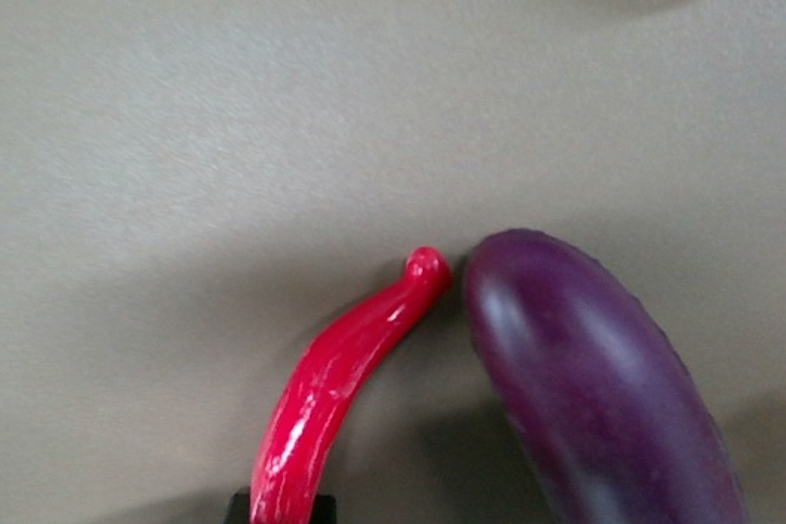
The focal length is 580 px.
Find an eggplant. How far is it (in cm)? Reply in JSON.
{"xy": [618, 433], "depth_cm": 11.3}
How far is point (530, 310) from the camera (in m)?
0.116
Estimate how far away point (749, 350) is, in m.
0.150
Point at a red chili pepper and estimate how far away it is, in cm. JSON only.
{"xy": [347, 352], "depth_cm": 13.3}
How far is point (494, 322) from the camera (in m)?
0.121
